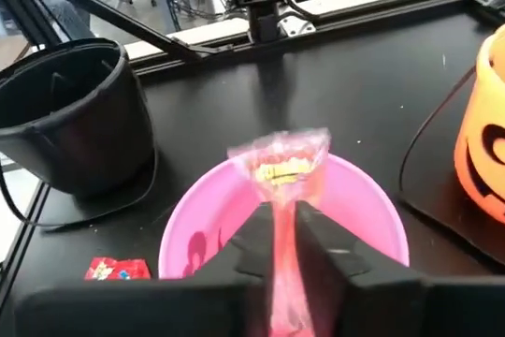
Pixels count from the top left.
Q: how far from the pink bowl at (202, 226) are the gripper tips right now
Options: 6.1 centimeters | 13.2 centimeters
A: 13.2 centimeters
